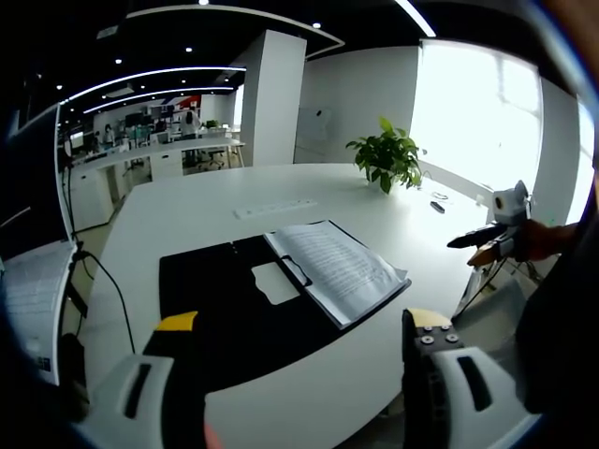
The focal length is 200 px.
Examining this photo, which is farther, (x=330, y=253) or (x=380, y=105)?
(x=380, y=105)

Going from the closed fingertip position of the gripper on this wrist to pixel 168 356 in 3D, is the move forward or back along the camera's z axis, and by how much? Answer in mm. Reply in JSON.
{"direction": "back", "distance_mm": 63}

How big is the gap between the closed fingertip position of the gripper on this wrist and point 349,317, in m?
0.22

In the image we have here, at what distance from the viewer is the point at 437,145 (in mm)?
1859

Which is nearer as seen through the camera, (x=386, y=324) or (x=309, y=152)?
(x=386, y=324)

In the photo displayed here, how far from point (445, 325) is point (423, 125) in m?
2.70

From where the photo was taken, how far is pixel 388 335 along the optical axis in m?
0.27

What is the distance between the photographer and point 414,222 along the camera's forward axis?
2.240ft

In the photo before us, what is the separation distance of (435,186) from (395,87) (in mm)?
1687

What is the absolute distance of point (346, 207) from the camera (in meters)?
0.73

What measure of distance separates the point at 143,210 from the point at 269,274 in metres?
0.56

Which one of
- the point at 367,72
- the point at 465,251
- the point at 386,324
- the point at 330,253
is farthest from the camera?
the point at 367,72

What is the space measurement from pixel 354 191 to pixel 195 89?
23.635 ft

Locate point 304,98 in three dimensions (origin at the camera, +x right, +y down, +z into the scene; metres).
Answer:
(0.054, -2.532, 3.401)

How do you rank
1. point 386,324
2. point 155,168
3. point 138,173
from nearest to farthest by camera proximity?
1. point 386,324
2. point 155,168
3. point 138,173

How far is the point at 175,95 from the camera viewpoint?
4.69m

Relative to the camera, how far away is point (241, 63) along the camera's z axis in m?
3.74

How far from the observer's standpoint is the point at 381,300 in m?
0.34

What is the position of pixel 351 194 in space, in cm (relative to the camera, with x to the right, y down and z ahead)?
(22.6, -13.8, 87.7)

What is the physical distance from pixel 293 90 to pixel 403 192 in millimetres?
2510

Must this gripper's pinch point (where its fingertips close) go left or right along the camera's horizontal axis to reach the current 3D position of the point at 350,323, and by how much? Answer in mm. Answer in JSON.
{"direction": "right", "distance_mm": 77}

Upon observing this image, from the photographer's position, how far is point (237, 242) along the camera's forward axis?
1.527ft

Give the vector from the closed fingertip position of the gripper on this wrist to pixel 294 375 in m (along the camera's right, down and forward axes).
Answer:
(-0.014, 0.148, 0.096)

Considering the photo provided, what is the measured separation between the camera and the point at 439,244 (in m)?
0.55

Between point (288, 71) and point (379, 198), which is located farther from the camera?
point (288, 71)

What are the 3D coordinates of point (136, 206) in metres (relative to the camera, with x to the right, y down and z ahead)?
(-0.658, -0.072, 0.576)

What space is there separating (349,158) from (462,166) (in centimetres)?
175.7
